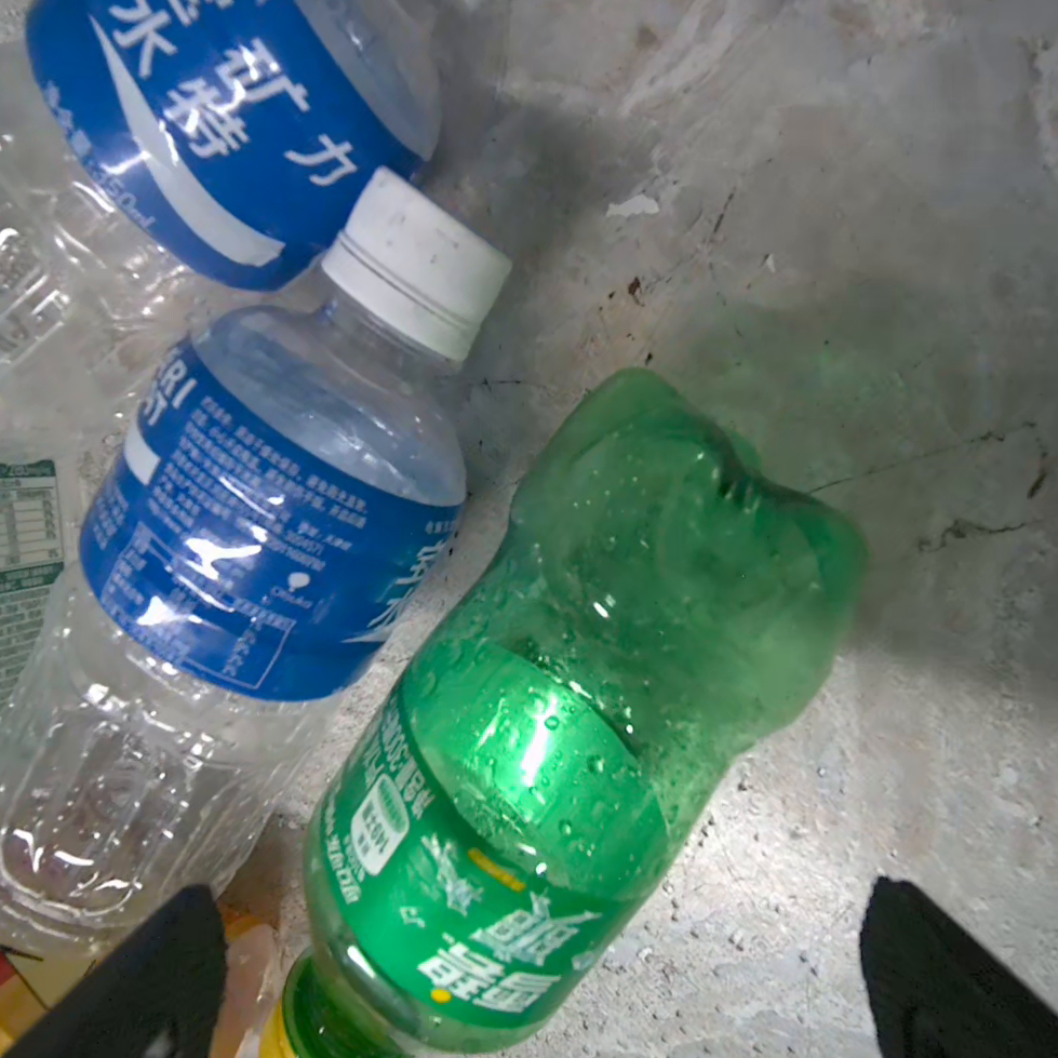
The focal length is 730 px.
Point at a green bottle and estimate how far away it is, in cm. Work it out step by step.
Position in the image: (585, 700)
Edge pixels: (394, 690), (655, 889)
Size in pixels = √((655 − 394)² + (889 − 690)²) = 328 px
Actual size ≈ 5.4 cm
Depth = focal length × actual size / size in pixels = 730 × 5.4 / 328 = 12.0 cm
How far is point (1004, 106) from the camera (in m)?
0.138
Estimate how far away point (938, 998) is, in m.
0.076
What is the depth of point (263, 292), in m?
0.148
